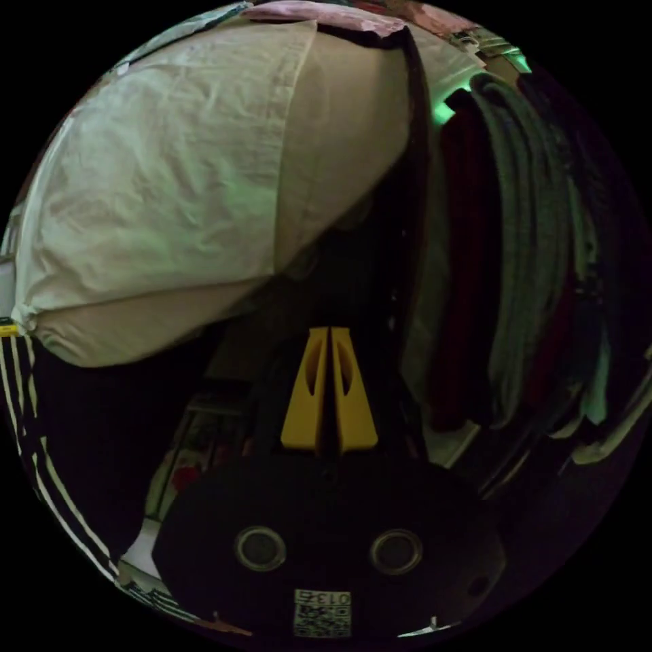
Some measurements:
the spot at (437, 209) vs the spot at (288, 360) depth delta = 5 centimetres
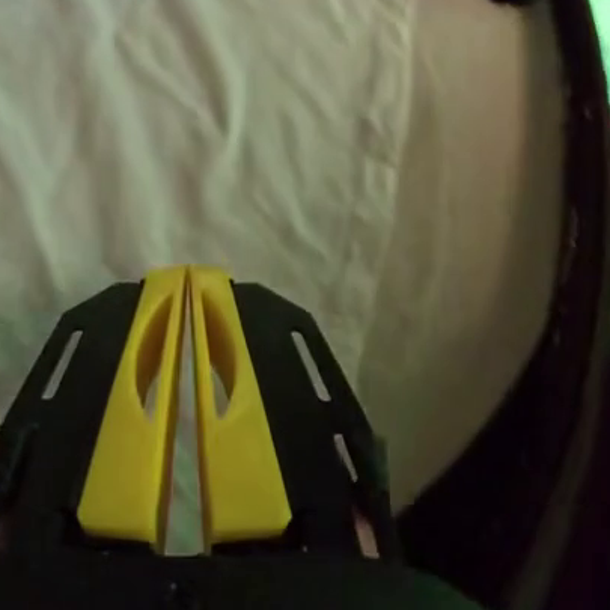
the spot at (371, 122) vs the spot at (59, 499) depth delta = 19 centimetres
